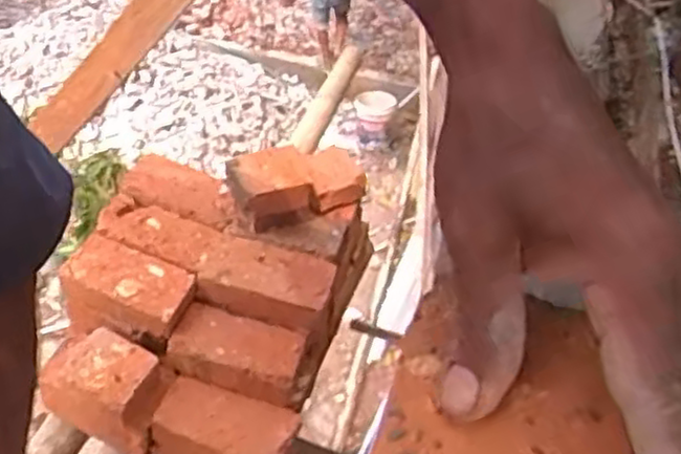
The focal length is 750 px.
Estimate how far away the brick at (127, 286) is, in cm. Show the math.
Edges: (59, 269), (178, 318)
True span ≈ 16.3 cm
Span in the image = sqrt((178 - 59)^2 + (318 - 269)^2) = 129 px
Depth = focal length * true span / span in the image = 750 * 16.3 / 129 = 94.8 cm
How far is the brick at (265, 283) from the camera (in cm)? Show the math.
Edges: (196, 265), (329, 301)
True span ≈ 17.3 cm
Span in the image = sqrt((329 - 196)^2 + (301 - 265)^2) = 138 px
Depth = focal length * true span / span in the image = 750 * 17.3 / 138 = 94.0 cm
